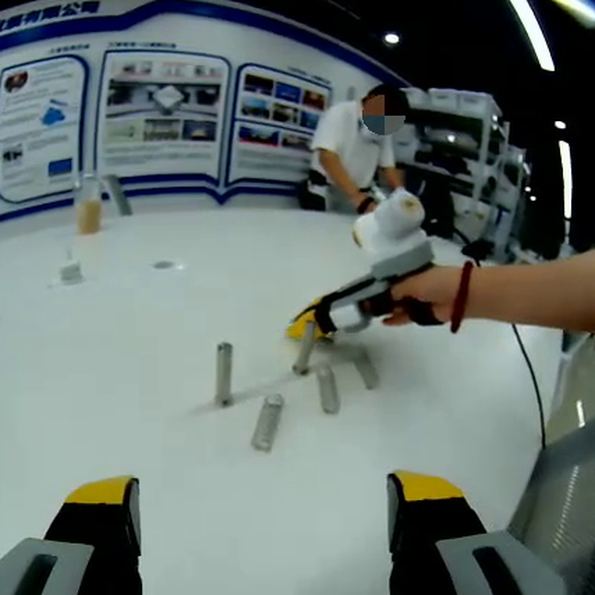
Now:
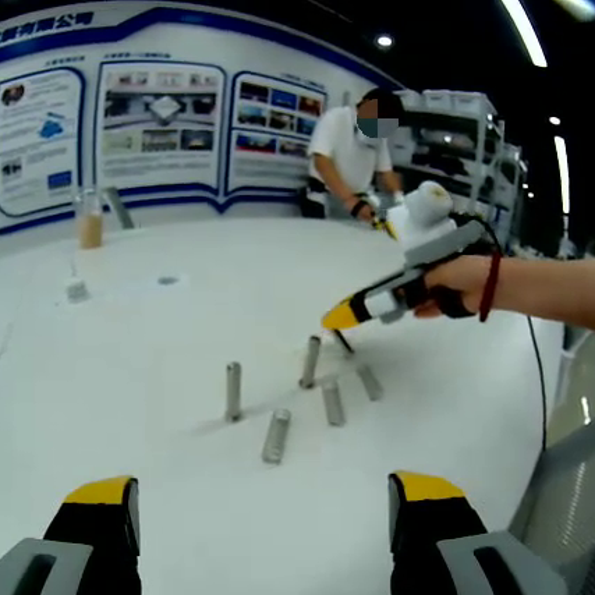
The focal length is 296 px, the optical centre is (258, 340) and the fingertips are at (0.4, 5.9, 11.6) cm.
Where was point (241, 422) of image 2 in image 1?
[232, 407]
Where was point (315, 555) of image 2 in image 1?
[308, 548]
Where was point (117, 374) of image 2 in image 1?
[107, 355]
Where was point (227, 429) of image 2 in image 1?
[218, 414]
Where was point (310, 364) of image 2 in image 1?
[305, 349]
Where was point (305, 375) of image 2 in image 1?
[300, 360]
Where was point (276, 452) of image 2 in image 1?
[267, 439]
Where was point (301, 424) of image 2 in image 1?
[294, 410]
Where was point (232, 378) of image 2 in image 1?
[222, 359]
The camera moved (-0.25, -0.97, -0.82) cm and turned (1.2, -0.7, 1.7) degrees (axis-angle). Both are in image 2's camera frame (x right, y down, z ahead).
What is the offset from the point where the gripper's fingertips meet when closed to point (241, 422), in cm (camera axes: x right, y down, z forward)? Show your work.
Match in image 1: (232, 407)
Lens distortion: small
Without the rotation = (232, 407) rotated by (-1.2, 0.7, -1.7) degrees = (238, 414)
Parallax in y = 414 - 422 = -8 px, too small to triangulate
Depth ≈ 25.8 cm
Right of the camera ≈ -1.5 cm
Down from the camera ≈ 7.4 cm
From the fingertips = (right, down, depth) - fingertips = (-1.5, 7.4, 25.8) - (0.4, 5.9, 11.6) = (-1.9, 1.5, 14.2) cm
Is that point where the fingertips would close? no
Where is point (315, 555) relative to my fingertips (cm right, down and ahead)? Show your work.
Match in image 1: (308, 548)
Lens distortion: too large to triangulate
Depth ≈ 15.5 cm
Right of the camera ≈ 3.8 cm
Down from the camera ≈ 14.2 cm
From the fingertips = (right, down, depth) - fingertips = (3.8, 14.2, 15.5) - (0.4, 5.9, 11.6) = (3.4, 8.3, 3.9) cm
Is that point where the fingertips would close? no
